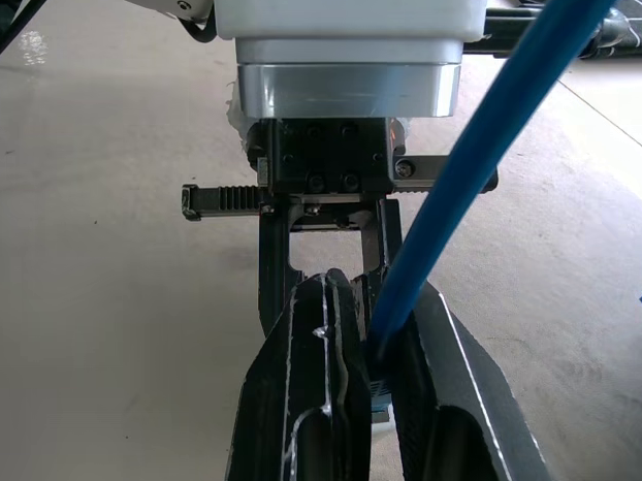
<question>In terms of depth, which comes first from the camera: the surface at x=455, y=23 or the surface at x=215, y=220? Reply in plain English.</question>
<answer>The surface at x=455, y=23 is the nearer one.</answer>
<question>I'd like the distance from the camera to the surface at x=315, y=31. Reply in plain English.</question>
<answer>Depth: 7.2cm.</answer>
<question>How far is the surface at x=580, y=360 located from the surface at x=633, y=195? Reply in plain English.</question>
<answer>roughly 11.7cm</answer>
<question>does the surface at x=474, y=236 exceed 8cm in distance from the camera</question>
<answer>yes</answer>
<question>How much more distant from the viewpoint is the surface at x=633, y=195 than the surface at x=580, y=360? Reply in plain English.</question>
<answer>6.5cm more distance.</answer>
<question>Distance of the surface at x=538, y=335 from the lens? Reply in plain English.</question>
<answer>Roughly 15.7cm.</answer>
<question>From the surface at x=455, y=23, how far is the surface at x=215, y=220? Reply in plain English.</question>
<answer>I get 13.6cm.</answer>
